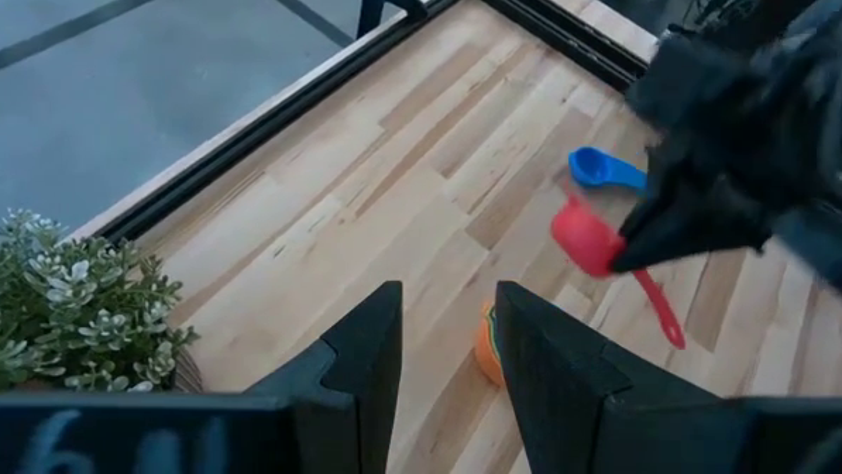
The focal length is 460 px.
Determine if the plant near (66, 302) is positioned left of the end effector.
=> yes
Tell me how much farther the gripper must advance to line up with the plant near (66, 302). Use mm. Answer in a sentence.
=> Only counting the approach direction, the plant near (66, 302) is forward of the fingertip plane by 88mm.
